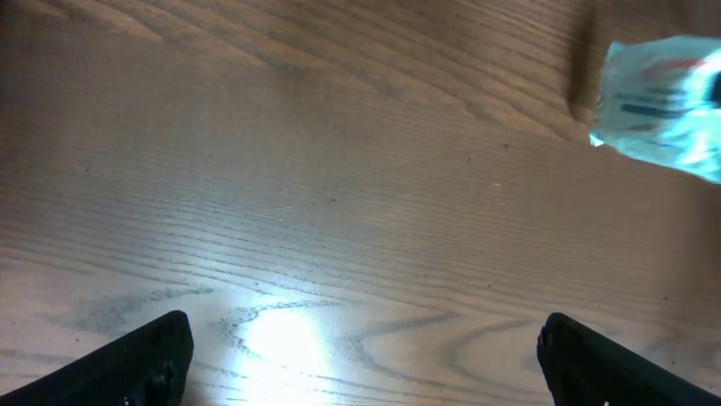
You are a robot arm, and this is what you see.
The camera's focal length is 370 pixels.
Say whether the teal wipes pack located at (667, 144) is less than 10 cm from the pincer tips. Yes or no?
no
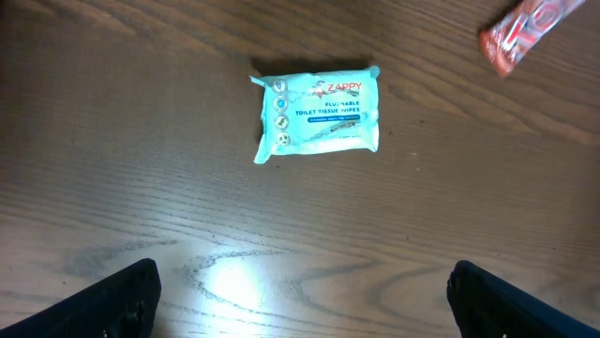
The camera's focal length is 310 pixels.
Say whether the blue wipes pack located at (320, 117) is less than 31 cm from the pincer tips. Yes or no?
yes
